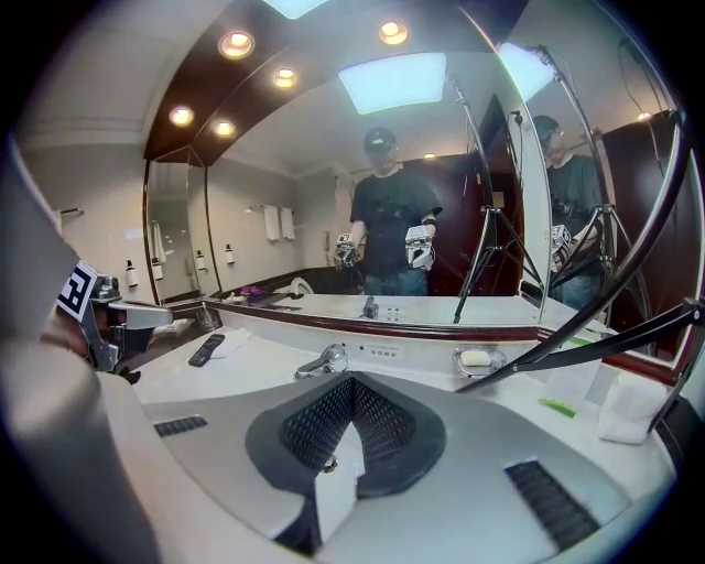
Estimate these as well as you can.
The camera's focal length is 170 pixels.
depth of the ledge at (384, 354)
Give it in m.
Roughly 0.393 meters.
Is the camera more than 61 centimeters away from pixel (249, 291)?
Yep
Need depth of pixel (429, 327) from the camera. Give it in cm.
That's 33.9 centimeters.
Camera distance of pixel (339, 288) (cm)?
It's 213.0 centimeters away.
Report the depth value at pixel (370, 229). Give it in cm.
The depth is 94.1 centimeters.
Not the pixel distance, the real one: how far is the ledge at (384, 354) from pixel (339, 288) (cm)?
176.2 centimeters
